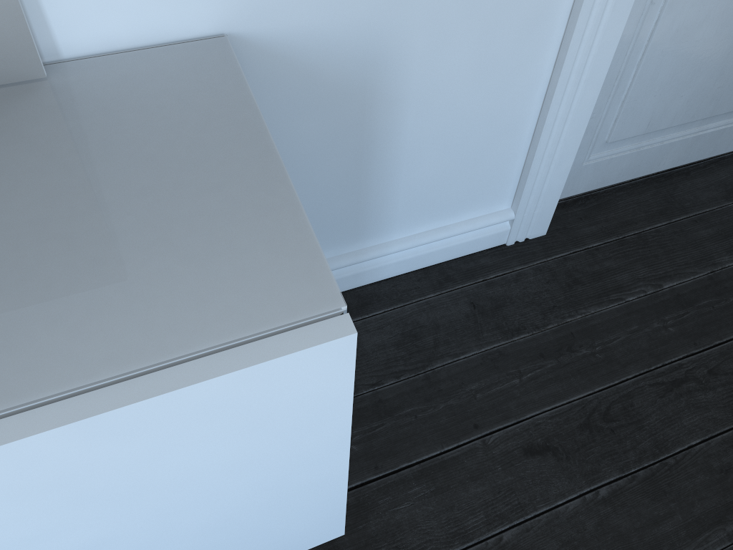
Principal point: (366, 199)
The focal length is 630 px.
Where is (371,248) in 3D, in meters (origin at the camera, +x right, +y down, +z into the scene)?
(0.01, 0.11, 1.47)

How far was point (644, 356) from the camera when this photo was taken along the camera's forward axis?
144 cm

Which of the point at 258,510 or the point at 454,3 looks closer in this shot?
the point at 258,510

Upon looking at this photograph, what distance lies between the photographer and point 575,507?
3.94 ft

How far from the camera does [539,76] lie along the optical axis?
4.23 feet

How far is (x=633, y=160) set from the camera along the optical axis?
1.75 m

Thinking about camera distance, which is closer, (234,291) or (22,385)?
(22,385)

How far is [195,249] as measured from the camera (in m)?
9.96

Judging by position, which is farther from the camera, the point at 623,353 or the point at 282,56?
the point at 623,353

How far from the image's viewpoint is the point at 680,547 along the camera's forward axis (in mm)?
1159

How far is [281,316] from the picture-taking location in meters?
10.2

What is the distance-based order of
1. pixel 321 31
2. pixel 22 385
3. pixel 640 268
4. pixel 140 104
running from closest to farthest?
pixel 321 31 → pixel 640 268 → pixel 22 385 → pixel 140 104

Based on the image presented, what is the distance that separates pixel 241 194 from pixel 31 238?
3118mm

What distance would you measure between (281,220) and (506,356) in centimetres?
925

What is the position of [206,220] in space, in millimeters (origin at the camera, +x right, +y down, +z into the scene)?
(-2563, 327, 10097)

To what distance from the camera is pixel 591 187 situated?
5.79 ft

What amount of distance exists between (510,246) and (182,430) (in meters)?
1.18

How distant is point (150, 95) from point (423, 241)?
9.13m

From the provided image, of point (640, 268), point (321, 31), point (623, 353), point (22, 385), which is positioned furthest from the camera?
point (22, 385)

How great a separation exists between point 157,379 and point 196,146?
392 inches

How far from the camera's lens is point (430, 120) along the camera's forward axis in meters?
1.26

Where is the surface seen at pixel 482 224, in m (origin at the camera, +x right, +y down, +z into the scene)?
(0.29, 0.06, 1.55)

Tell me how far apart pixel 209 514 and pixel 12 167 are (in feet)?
30.3
